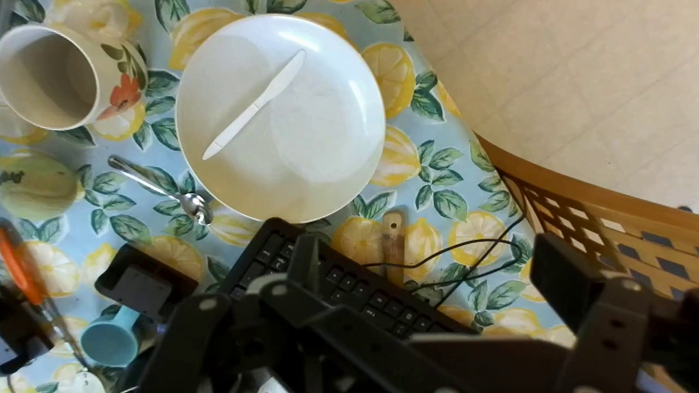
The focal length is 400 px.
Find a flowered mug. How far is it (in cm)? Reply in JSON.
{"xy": [123, 82], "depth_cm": 36.3}
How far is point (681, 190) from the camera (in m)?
1.353
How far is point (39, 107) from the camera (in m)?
0.353
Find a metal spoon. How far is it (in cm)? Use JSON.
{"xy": [158, 188], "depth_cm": 45.9}
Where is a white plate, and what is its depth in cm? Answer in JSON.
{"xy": [333, 131], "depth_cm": 44.3}
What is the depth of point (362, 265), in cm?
47.7
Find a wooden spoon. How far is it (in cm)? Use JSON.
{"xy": [394, 240], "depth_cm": 49.4}
